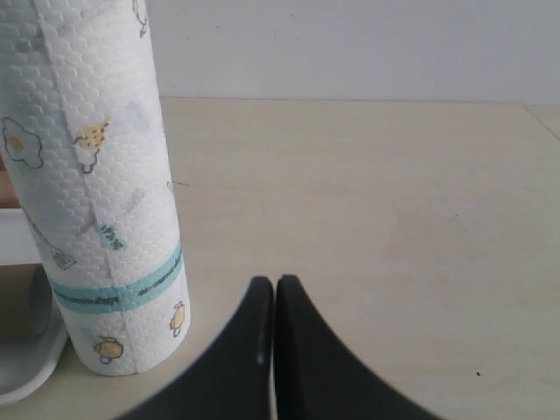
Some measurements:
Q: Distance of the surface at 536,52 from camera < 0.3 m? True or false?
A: false
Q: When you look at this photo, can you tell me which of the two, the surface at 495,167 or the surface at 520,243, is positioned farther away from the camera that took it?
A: the surface at 495,167
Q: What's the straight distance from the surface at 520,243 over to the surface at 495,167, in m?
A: 0.140 m
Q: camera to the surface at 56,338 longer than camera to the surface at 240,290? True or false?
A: false
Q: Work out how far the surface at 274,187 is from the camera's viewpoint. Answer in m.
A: 0.474 m
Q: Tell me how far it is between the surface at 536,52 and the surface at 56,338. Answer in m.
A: 0.686 m
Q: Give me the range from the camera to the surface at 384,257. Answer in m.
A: 0.385 m
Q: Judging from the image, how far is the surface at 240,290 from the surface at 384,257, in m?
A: 0.132 m
